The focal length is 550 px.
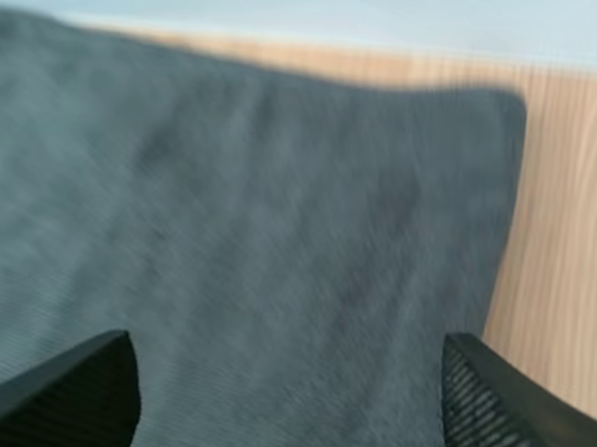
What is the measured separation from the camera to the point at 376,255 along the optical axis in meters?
0.197

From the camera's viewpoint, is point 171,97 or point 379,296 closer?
point 379,296

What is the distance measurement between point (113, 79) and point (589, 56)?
0.658 ft

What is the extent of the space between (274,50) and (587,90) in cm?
12.5

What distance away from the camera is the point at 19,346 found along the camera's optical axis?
0.237 meters

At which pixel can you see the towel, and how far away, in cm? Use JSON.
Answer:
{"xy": [220, 232], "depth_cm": 22.0}

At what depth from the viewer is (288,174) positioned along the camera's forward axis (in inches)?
8.52

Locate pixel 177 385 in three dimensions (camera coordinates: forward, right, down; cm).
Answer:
(21.0, -4.4, 6.0)

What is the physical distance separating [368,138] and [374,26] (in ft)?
0.160

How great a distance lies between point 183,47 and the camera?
249 millimetres

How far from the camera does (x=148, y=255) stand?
228 millimetres

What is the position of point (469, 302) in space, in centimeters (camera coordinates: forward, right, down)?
(18.2, 5.8, 2.7)

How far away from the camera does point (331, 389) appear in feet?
0.626

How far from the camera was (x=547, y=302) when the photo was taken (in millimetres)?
174

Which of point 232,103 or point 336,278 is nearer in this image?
point 336,278

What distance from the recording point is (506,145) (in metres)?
0.191

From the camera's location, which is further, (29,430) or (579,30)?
(579,30)

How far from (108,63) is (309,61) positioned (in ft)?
0.321
